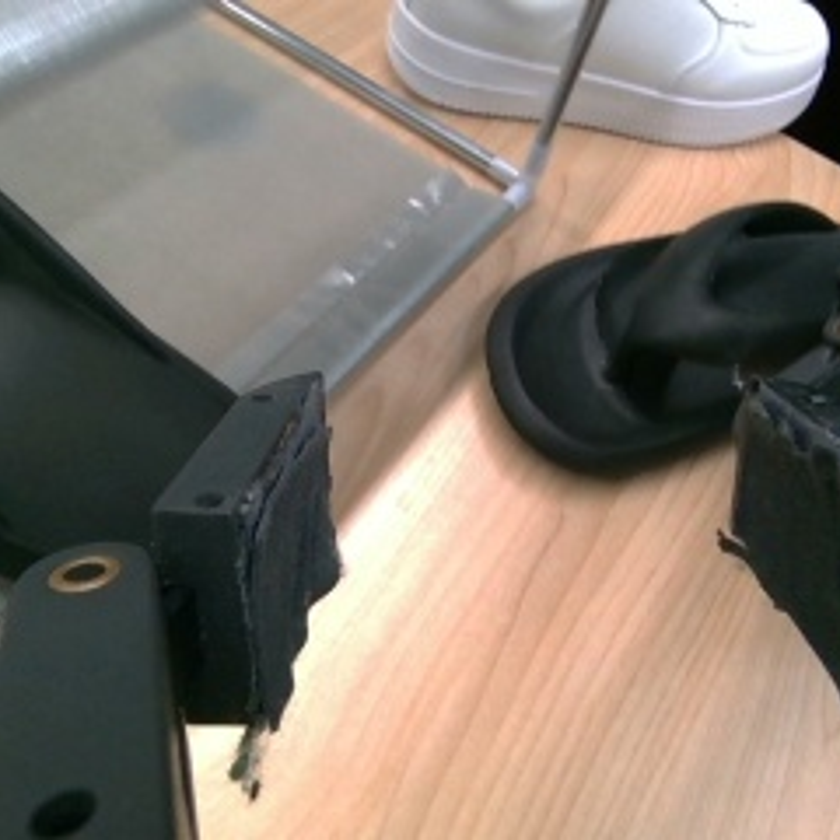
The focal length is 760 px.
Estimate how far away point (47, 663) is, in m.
0.058
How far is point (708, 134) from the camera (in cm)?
45.6
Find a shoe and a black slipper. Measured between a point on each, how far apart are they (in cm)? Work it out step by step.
Shoe: at (701, 68), depth ~ 42.5 cm
Black slipper: at (631, 330), depth ~ 32.5 cm
Difference across the image ~ 17.2 cm
Depth difference = 42.5 - 32.5 = 10.0 cm
Total distance = sqrt(difference across the image**2 + depth difference**2) = sqrt(17.2**2 + 10.0**2) = 19.9 cm
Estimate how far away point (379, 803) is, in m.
0.245
